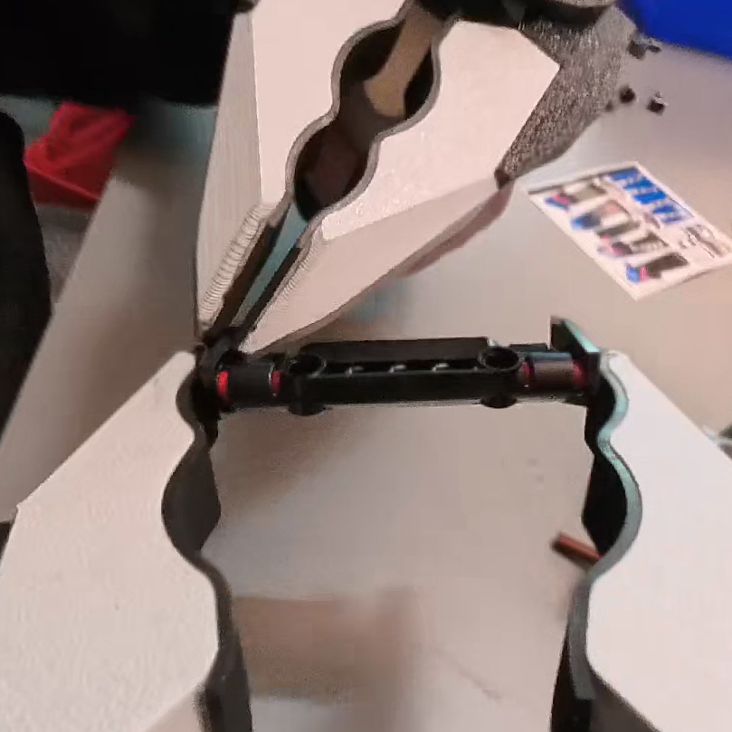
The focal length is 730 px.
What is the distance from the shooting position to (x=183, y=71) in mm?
286

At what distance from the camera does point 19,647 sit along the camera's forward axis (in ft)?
0.240

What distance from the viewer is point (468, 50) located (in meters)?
0.163

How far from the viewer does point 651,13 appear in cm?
49.5

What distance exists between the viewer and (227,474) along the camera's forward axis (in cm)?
21.0

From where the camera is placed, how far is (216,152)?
14.0 centimetres
